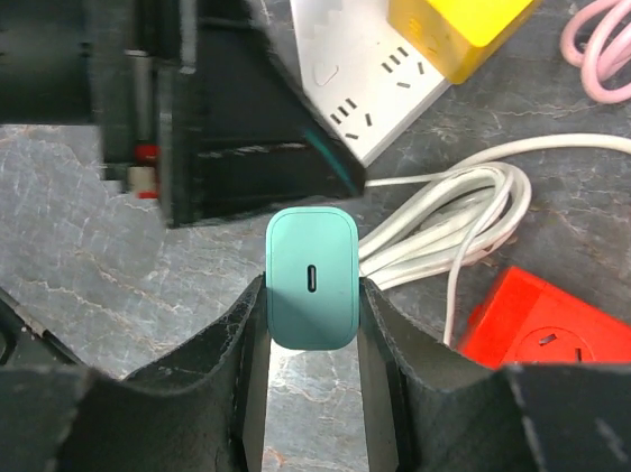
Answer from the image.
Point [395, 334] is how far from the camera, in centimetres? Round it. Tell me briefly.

In this image, the depth of point [395, 334] is roughly 10 centimetres.

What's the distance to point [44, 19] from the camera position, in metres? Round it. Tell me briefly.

The depth of point [44, 19] is 0.13 metres.

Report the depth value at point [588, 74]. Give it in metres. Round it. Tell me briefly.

Point [588, 74] lies at roughly 0.22 metres from the camera.

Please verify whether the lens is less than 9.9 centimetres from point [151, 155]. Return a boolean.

false

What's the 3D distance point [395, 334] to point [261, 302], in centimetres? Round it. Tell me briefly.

A string stretched from point [395, 334] to point [261, 302] would measure 4 centimetres.

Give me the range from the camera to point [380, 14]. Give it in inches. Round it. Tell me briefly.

In camera coordinates, point [380, 14] has a depth of 10 inches.

